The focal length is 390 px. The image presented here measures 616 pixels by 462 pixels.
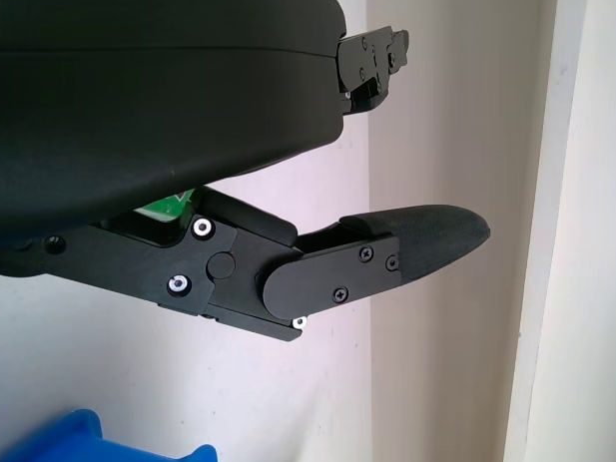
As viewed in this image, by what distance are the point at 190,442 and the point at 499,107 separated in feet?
1.573

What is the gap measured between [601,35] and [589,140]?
128 millimetres

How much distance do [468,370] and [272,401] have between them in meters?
0.337

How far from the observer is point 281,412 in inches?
14.29

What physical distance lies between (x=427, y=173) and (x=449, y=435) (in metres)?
0.394

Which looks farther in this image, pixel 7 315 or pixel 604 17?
pixel 604 17

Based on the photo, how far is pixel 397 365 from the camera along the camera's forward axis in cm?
59.8

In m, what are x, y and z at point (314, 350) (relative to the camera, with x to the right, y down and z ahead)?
(0.008, 0.128, 0.420)

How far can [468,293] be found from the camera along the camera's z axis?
53.3 centimetres

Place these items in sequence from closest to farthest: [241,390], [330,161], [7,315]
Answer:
1. [7,315]
2. [241,390]
3. [330,161]

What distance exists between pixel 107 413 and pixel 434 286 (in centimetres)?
45.0

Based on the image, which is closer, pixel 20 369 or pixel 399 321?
pixel 20 369

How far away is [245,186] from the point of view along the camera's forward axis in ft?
0.972

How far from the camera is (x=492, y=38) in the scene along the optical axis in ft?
1.516

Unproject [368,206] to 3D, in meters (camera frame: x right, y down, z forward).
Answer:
(0.088, -0.036, 0.568)

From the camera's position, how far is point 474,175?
502 millimetres

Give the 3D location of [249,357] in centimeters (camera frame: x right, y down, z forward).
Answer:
(-4.6, 10.0, 30.9)

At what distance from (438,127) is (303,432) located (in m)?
0.401

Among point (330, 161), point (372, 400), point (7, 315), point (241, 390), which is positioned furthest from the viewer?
point (372, 400)

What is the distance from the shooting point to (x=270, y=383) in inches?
13.42

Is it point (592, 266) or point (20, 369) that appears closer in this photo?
point (20, 369)

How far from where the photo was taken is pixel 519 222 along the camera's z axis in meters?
0.489

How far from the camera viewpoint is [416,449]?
2.016ft
